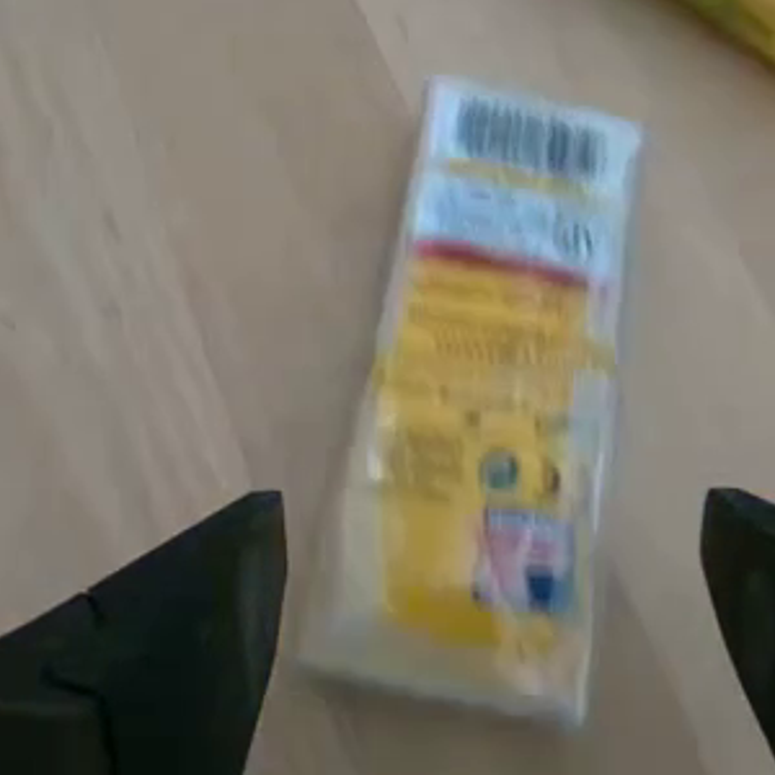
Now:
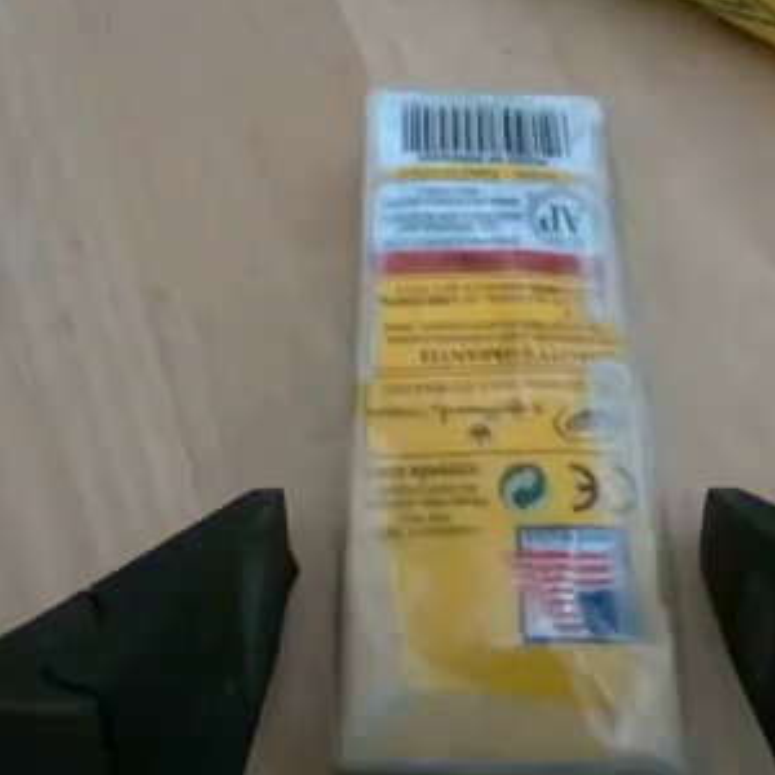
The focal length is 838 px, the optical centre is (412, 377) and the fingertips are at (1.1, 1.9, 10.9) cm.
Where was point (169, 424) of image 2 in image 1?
[213, 402]
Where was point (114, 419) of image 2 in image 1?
[164, 398]
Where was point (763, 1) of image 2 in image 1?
[748, 7]
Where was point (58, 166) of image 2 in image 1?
[84, 147]
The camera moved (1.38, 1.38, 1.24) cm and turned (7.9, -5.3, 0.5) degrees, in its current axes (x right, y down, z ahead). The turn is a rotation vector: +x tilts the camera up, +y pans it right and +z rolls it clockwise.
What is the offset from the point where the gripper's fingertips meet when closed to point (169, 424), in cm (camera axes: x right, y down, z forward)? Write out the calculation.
In image 1: (213, 402)
Lens distortion: small
Without the rotation = (213, 402) rotated by (-7.9, 5.3, -0.5) degrees = (292, 519)
Shift in x = 292 − 169 = 123 px
Pixels from centre = 292 − 412 = -120 px
Depth = (focal length × move right − pixels from centre × move ahead) ÷ shift = (838 × 1.38 − (-120) × 1.24) ÷ 123 = (1156.44 − (-148.8)) ÷ 123 = 1305.24 ÷ 123 = 10.6 cm
Right of the camera = (x − centre x) × depth ÷ focal length = (169 − 412) × 10.6 ÷ 838 = -3.1 cm
Down from the camera = (y − centre y) × depth ÷ focal length = (424 − 377) × 10.6 ÷ 838 = 0.6 cm
Offset = (right, down, depth) − fingertips = (-3.1, 0.6, 10.6) − (1.1, 1.9, 10.9) = (-4.2, -1.3, -0.3) cm
Is that point where the fingertips would close? maybe
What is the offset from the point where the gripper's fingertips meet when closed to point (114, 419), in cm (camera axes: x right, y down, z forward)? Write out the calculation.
In image 1: (164, 398)
Lens distortion: small
Without the rotation = (164, 398) rotated by (-7.9, 5.3, -0.5) degrees = (244, 515)
Shift in x = 244 − 114 = 130 px
Pixels from centre = 244 − 412 = -168 px
Depth = (focal length × move right − pixels from centre × move ahead) ÷ shift = (838 × 1.38 − (-168) × 1.24) ÷ 130 = (1156.44 − (-208.32)) ÷ 130 = 1364.76 ÷ 130 = 10.5 cm
Right of the camera = (x − centre x) × depth ÷ focal length = (114 − 412) × 10.5 ÷ 838 = -3.7 cm
Down from the camera = (y − centre y) × depth ÷ focal length = (419 − 377) × 10.5 ÷ 838 = 0.5 cm
Offset = (right, down, depth) − fingertips = (-3.7, 0.5, 10.5) − (1.1, 1.9, 10.9) = (-4.8, -1.4, -0.4) cm
Is that point where the fingertips would close? maybe
